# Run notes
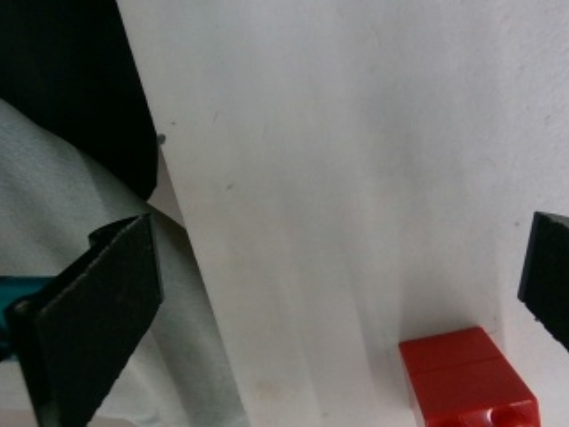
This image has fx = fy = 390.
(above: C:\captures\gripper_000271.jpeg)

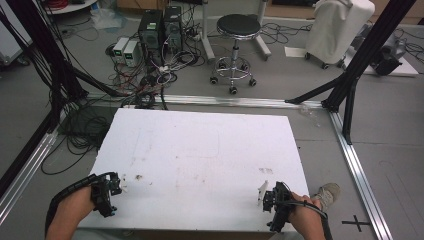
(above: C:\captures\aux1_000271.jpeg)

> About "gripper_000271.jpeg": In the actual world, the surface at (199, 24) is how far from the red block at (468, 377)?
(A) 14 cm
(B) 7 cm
(A) 14 cm
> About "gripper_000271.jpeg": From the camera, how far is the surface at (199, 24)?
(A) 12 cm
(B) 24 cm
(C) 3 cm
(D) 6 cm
(A) 12 cm
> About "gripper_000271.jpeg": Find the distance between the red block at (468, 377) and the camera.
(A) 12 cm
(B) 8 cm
(A) 12 cm
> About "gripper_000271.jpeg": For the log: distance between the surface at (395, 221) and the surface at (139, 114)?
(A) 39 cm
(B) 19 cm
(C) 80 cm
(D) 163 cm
(B) 19 cm
